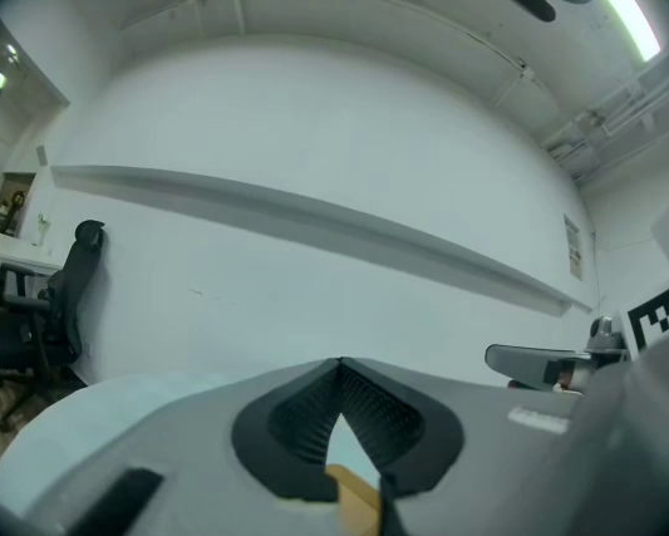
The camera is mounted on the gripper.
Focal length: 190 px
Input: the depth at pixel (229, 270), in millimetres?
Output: 803 mm.
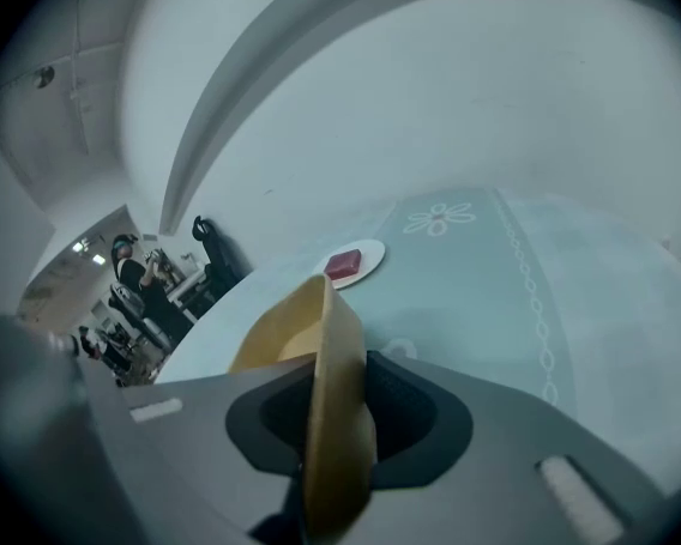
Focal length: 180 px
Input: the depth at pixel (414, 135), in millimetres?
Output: 439 mm.
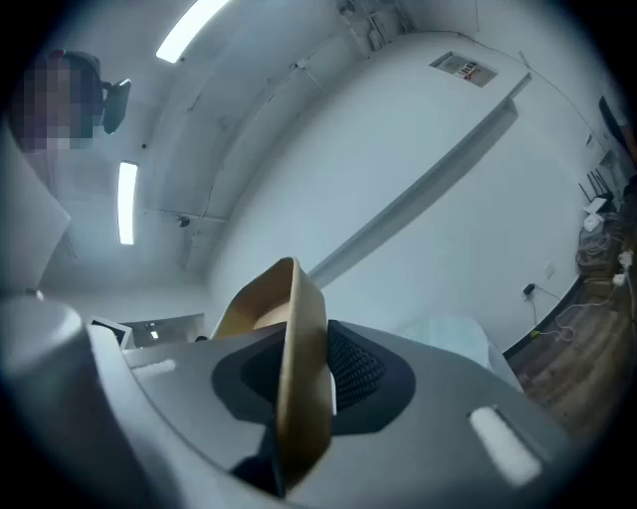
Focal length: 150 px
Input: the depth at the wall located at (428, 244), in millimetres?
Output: 920 mm.
